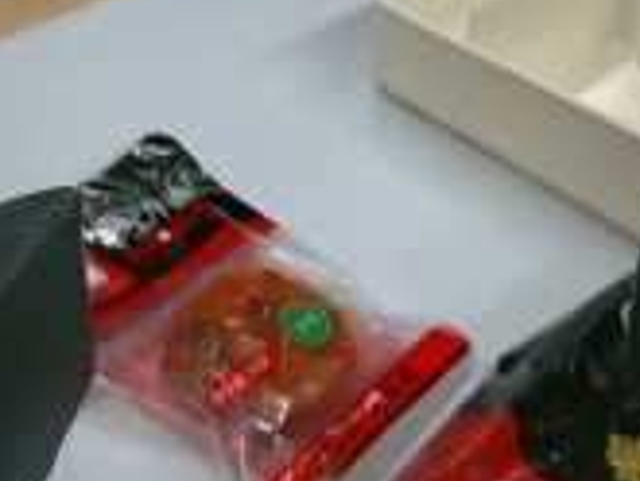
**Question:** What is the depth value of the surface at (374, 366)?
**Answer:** 10.9 inches.

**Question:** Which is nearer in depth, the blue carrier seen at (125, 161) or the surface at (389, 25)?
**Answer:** I can't spot any blue carrier.

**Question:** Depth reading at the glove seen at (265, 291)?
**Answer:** The camera can't see the glove from here.

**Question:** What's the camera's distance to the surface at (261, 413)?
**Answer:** 9.9 inches.

